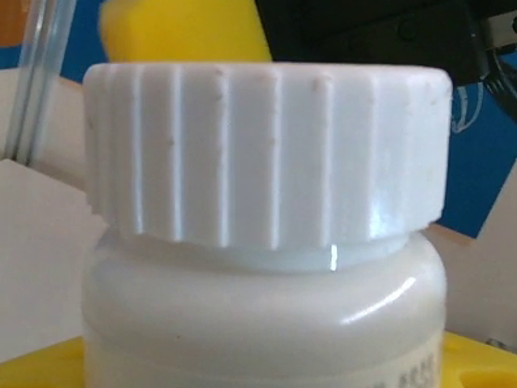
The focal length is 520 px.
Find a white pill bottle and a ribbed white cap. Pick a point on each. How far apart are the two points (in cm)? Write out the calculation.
White pill bottle: pixel (264, 281), depth ≈ 5.1 cm
Ribbed white cap: pixel (261, 157), depth ≈ 4.7 cm
Difference in the image plane ≈ 1.2 cm
Depth difference = 5.1 - 4.7 = 0.4 cm
Straight-line distance = sqrt(difference in the image plane^2 + depth difference^2) = sqrt(1.2^2 + 0.4^2) = 1.3 cm
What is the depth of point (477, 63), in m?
0.136
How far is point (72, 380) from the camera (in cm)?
6.9
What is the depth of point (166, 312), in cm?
5.1
